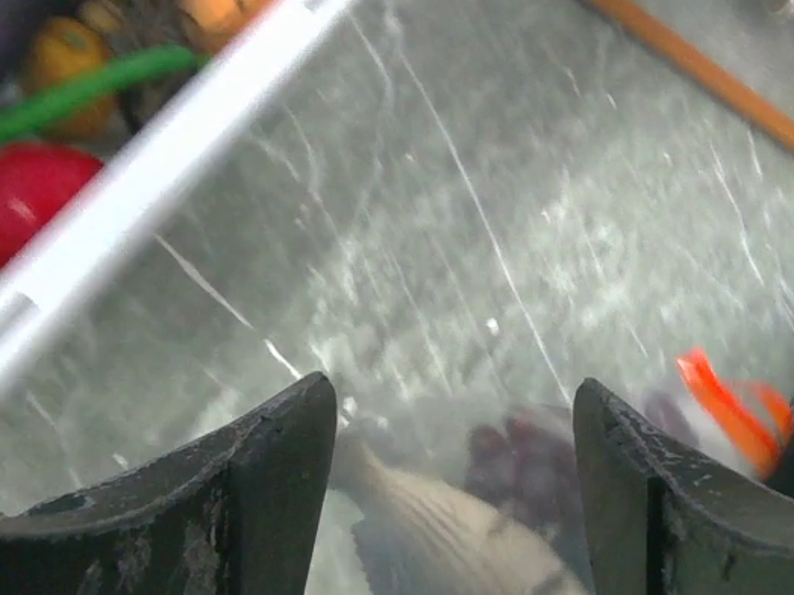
Q1. Need the left-right offset of the yellow fruit at x=67, y=52 wrt the fingertips.
A1. 20.8 cm left, more or less.

Q2. How far ahead of your fingertips is the yellow fruit at x=67, y=52, counting only the way the gripper faces?
A2. It's 23.1 cm.

